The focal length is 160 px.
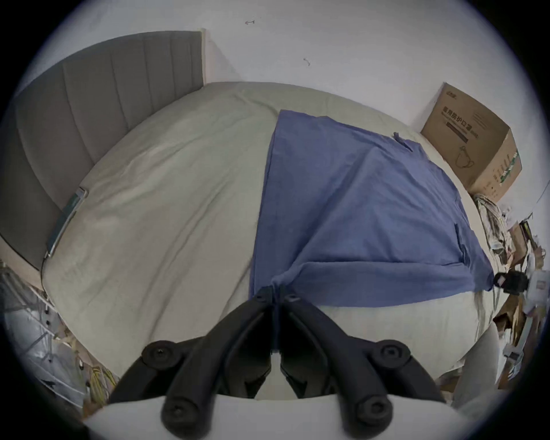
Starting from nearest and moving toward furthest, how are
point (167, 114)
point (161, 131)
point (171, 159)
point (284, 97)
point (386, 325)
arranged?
1. point (386, 325)
2. point (171, 159)
3. point (161, 131)
4. point (167, 114)
5. point (284, 97)

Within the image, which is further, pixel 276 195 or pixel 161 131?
pixel 161 131

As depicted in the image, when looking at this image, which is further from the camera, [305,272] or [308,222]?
[308,222]

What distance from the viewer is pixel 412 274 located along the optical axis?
15.5 centimetres

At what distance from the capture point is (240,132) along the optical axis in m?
0.304

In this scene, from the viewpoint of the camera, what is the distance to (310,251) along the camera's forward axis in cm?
17.0

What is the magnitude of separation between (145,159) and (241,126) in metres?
0.217

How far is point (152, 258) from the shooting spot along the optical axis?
0.149 m

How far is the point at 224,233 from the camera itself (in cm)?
17.6

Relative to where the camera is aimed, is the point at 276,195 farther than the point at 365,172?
No

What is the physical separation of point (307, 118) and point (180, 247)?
42.2 centimetres

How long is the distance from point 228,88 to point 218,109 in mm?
343

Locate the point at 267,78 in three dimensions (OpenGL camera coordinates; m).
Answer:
(-0.043, 0.813, -0.696)

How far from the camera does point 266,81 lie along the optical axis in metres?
0.709

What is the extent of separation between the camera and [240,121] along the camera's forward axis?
33.5 centimetres

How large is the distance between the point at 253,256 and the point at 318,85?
1.012 metres

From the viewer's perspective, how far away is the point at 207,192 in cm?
20.6

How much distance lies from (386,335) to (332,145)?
1.125 ft

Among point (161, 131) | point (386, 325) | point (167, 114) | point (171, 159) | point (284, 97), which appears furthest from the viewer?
point (284, 97)

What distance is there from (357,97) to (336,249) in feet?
3.392

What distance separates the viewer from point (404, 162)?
0.317 m

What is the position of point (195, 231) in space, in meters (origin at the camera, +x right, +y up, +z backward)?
(-0.092, -0.013, -0.173)

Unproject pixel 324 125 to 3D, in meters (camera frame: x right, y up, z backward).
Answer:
(0.127, 0.243, -0.360)
